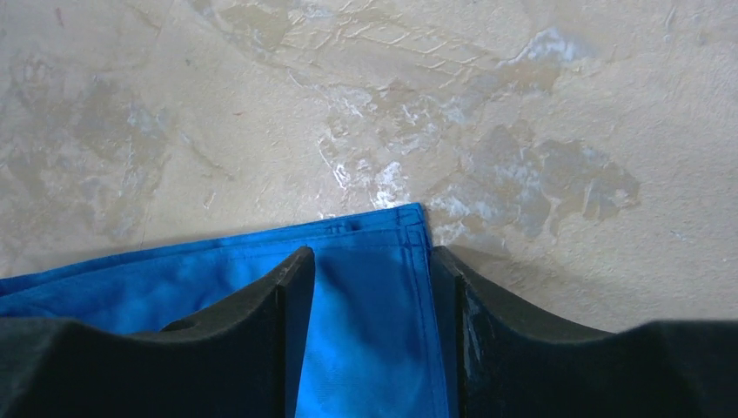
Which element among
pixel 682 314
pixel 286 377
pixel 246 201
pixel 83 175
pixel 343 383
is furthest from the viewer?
pixel 83 175

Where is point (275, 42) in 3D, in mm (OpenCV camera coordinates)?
(-48, -82, 178)

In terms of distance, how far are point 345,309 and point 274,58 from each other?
12.1cm

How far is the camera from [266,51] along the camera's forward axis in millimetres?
180

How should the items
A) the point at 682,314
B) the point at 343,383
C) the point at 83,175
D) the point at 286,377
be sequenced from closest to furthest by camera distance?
the point at 286,377
the point at 682,314
the point at 343,383
the point at 83,175

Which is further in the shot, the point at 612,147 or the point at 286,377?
the point at 612,147

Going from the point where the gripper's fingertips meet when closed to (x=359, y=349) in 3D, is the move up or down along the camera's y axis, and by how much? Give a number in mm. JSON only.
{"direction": "down", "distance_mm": 41}

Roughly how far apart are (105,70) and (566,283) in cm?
25.8

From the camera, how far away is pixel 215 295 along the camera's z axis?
183mm

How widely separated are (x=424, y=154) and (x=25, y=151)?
0.248 m

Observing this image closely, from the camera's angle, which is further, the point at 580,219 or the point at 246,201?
the point at 246,201

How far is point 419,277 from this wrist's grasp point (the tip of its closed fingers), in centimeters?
2.2

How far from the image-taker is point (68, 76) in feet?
0.722

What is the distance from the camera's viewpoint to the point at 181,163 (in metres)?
0.194

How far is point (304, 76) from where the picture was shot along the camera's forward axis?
174mm

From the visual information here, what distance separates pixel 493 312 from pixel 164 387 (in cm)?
6.3

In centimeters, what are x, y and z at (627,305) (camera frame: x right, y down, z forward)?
(8.9, 3.2, 13.3)

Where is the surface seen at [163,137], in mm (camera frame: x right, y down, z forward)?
(-112, -41, 198)

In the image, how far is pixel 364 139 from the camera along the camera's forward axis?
0.164m

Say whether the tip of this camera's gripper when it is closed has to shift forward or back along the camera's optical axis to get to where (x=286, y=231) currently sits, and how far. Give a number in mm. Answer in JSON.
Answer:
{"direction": "forward", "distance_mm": 23}

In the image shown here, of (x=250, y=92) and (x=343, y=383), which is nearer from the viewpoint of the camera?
(x=343, y=383)

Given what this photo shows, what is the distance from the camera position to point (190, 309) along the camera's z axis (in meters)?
0.188

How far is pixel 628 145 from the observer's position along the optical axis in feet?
0.439

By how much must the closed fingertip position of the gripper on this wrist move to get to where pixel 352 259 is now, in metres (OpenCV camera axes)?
(-0.008, 0.003, 0.012)

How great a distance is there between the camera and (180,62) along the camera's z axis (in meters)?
0.195

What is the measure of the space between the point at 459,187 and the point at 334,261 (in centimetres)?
6.1

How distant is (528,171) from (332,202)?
82mm
